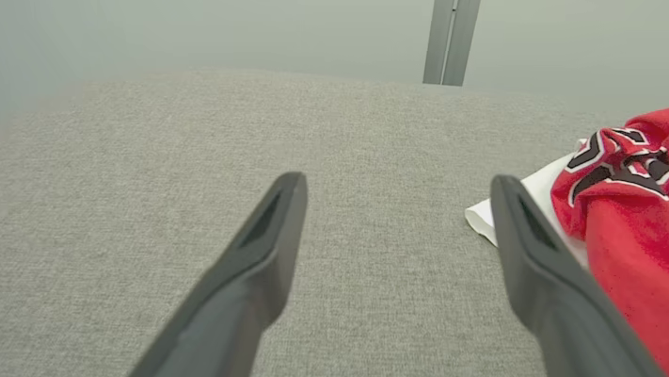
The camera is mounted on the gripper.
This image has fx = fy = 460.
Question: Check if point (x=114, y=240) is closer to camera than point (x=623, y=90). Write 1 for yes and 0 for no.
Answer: 1

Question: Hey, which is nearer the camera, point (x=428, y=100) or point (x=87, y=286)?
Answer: Point (x=87, y=286)

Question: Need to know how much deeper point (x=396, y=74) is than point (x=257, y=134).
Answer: About 0.438 m

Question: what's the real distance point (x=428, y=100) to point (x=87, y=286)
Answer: About 0.326 m

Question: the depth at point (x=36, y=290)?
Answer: About 0.243 m

